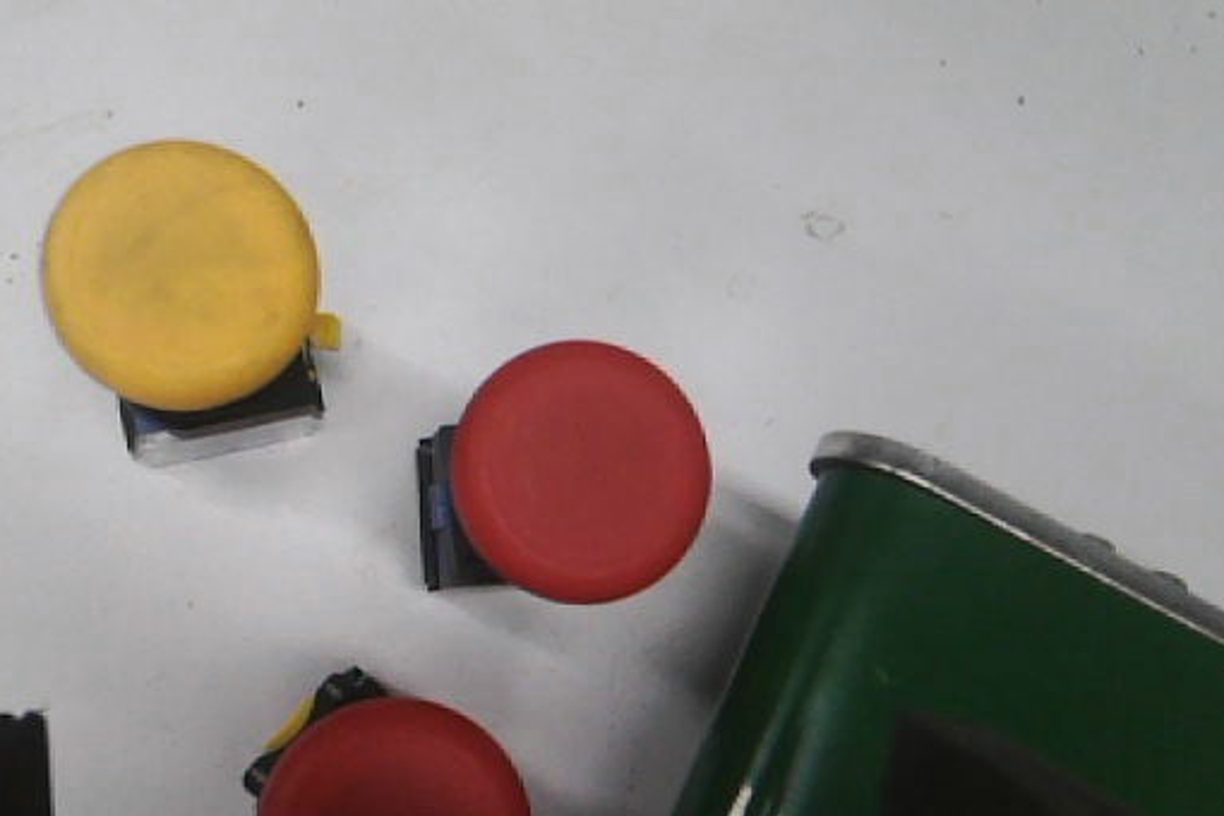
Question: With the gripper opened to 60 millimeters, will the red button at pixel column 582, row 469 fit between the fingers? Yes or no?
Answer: yes

